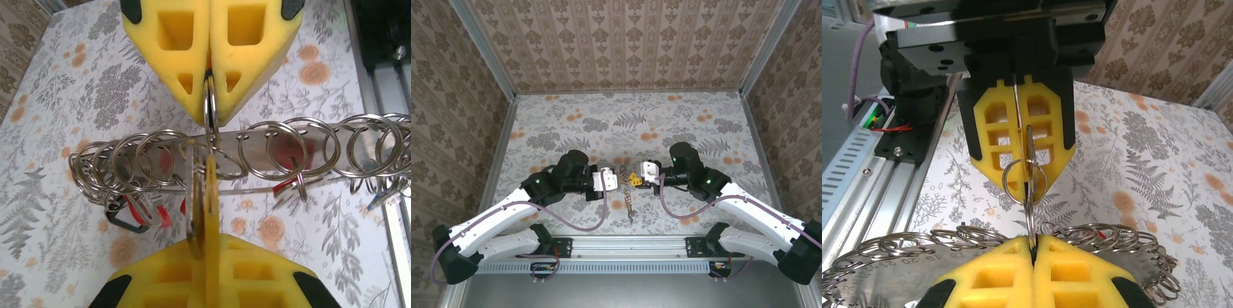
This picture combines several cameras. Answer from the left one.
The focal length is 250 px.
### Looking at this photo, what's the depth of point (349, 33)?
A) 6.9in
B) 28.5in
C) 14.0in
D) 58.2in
C) 14.0in

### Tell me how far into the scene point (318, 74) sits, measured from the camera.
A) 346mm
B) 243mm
A) 346mm

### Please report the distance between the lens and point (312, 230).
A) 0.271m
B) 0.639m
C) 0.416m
A) 0.271m

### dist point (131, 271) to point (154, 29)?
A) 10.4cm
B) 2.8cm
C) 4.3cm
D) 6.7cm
D) 6.7cm

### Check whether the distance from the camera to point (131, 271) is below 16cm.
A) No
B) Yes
B) Yes

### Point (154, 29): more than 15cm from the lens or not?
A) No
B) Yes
A) No

